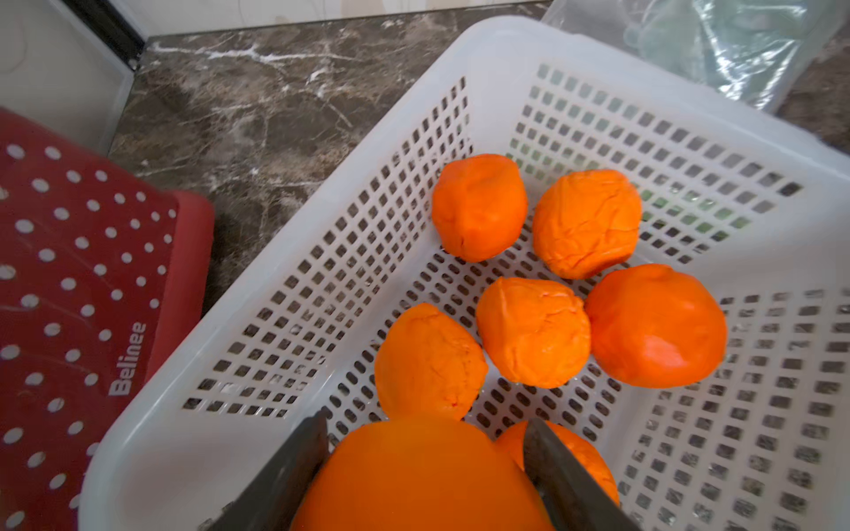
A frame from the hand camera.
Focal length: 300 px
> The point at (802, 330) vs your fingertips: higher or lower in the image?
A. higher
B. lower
A. higher
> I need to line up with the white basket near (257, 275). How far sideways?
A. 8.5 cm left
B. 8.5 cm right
A. 8.5 cm left
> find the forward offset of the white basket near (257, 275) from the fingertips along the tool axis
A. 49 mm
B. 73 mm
B. 73 mm
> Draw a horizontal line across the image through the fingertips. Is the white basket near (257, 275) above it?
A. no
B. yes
B. yes
